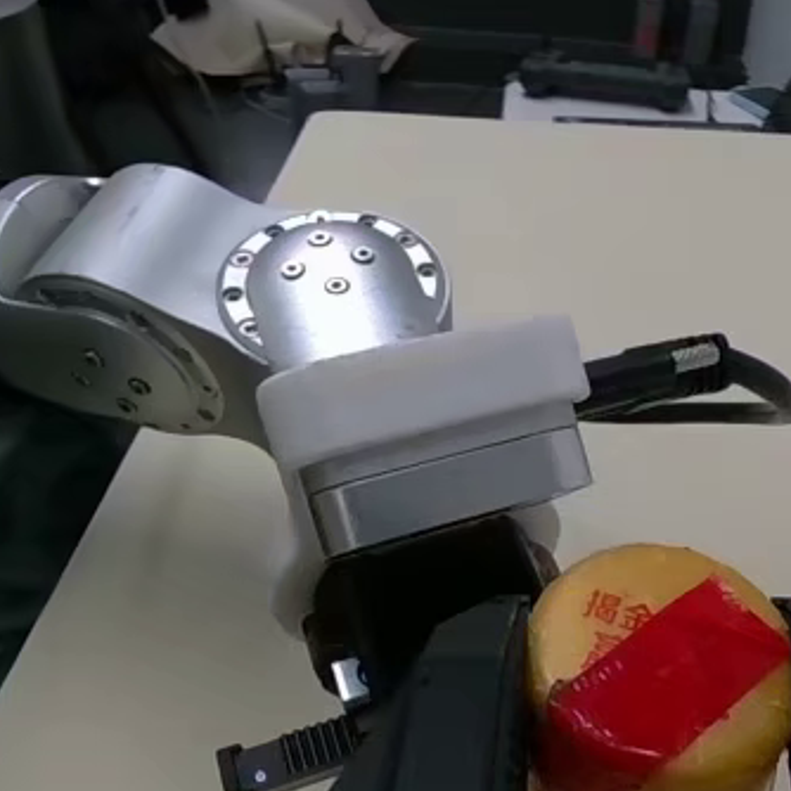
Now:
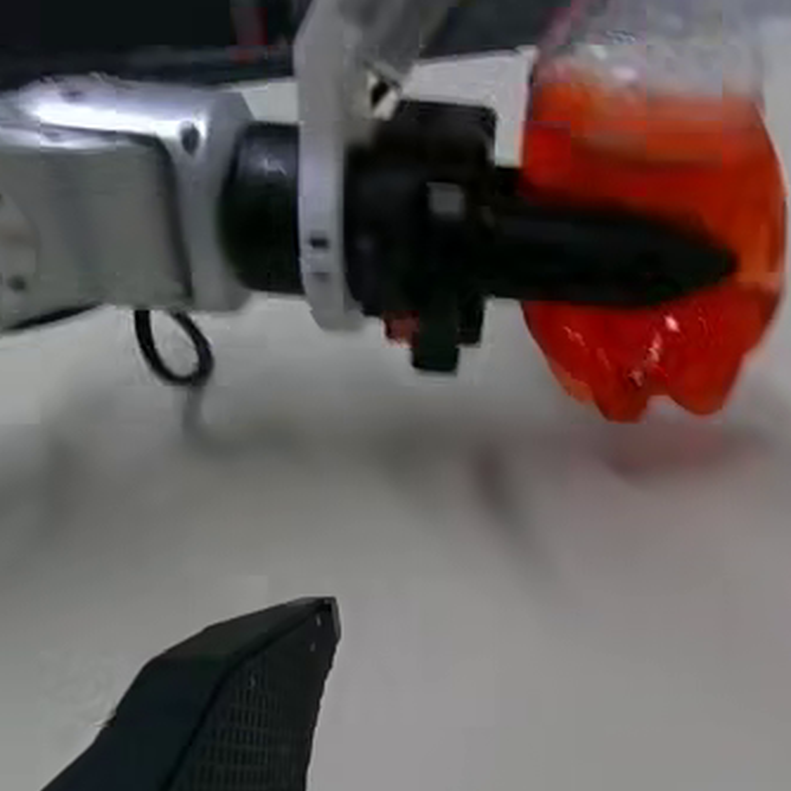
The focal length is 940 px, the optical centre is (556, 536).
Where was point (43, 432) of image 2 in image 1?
hidden
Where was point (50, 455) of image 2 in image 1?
hidden
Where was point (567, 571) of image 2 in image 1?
hidden
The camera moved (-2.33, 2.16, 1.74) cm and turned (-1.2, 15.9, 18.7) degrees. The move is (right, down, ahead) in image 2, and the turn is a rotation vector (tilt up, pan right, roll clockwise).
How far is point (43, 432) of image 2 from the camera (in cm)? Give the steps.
Same point in image 1: hidden, so can't triangulate
Depth ≈ 33.4 cm
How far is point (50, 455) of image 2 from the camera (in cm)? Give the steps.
Same point in image 1: hidden, so can't triangulate
Depth ≈ 32.5 cm
